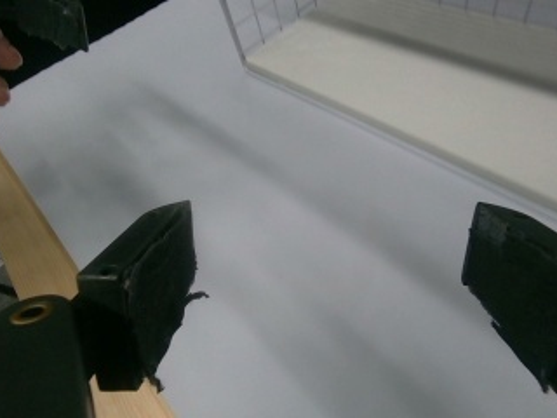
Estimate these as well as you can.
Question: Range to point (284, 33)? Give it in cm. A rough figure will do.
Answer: About 37cm from the camera.

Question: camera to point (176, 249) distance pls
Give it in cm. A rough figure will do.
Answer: 8cm or so.

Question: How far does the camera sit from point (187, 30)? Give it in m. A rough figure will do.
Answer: I'd say 0.45m.

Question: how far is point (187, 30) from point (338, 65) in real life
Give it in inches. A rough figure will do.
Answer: It comes to 9in.

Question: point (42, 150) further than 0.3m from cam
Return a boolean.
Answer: true

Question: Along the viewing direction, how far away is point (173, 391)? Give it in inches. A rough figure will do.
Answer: I'd estimate 8in.

